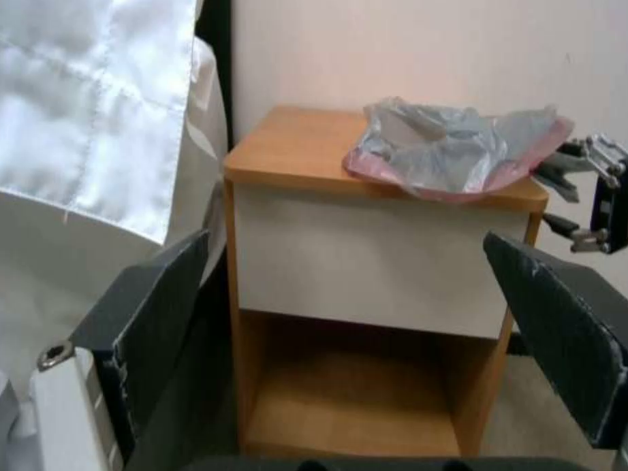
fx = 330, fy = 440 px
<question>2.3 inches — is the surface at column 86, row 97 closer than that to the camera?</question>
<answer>No</answer>
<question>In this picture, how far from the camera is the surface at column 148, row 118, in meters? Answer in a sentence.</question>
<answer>The distance between the lens and the surface at column 148, row 118 is 0.148 meters.</answer>
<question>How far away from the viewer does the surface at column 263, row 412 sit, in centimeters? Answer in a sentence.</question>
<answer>In this image, the depth of the surface at column 263, row 412 is roughly 60.9 centimeters.</answer>
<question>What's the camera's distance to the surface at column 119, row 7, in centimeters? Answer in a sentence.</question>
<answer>In camera coordinates, the surface at column 119, row 7 has a depth of 14.1 centimeters.</answer>
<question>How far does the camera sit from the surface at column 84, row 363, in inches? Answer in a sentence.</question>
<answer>The surface at column 84, row 363 lies at roughly 2.8 inches from the camera.</answer>
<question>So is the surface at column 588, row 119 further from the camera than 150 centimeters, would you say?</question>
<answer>No</answer>
